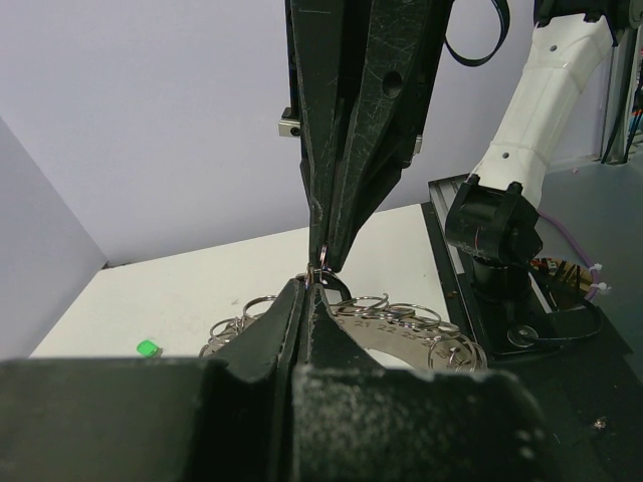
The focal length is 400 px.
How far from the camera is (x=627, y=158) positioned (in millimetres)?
631

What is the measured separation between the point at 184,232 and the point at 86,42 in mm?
382

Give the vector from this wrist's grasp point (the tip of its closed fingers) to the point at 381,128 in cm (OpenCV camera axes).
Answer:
(3.0, -6.5, 1.1)

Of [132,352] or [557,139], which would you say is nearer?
[557,139]

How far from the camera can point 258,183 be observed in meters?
0.77

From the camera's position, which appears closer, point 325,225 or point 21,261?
point 325,225

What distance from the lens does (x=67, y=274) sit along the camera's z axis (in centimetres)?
80.6

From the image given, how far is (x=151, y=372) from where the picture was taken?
0.109ft

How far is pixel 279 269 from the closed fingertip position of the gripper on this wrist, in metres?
0.53

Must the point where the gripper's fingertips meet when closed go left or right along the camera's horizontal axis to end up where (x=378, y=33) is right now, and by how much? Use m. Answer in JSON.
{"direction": "right", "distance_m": 0.028}

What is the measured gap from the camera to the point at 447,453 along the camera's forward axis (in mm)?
29

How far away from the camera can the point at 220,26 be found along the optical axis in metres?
0.61

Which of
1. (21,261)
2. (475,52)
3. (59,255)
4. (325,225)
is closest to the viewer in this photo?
(325,225)

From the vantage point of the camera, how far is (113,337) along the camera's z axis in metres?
0.66

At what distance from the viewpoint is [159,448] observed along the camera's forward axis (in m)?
0.03

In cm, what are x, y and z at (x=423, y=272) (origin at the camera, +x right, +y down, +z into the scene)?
(14.8, 3.9, 56.4)

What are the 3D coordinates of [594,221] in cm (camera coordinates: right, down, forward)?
(38.6, -3.4, 54.9)

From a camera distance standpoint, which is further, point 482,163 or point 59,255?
point 59,255

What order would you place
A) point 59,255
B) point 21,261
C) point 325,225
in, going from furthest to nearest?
point 59,255, point 21,261, point 325,225

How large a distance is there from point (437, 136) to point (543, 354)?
1.373 feet

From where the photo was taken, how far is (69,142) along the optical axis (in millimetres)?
745

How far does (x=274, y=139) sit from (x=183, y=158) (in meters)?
0.18

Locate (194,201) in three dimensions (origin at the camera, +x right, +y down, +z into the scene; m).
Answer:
(-0.255, -0.090, 0.806)

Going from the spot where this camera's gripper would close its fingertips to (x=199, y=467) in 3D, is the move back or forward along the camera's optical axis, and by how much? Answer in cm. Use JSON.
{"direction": "back", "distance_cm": 11.4}

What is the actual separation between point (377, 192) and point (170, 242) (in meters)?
0.76

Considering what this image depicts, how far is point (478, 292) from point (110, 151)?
27.42 inches

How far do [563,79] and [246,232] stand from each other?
61.8 centimetres
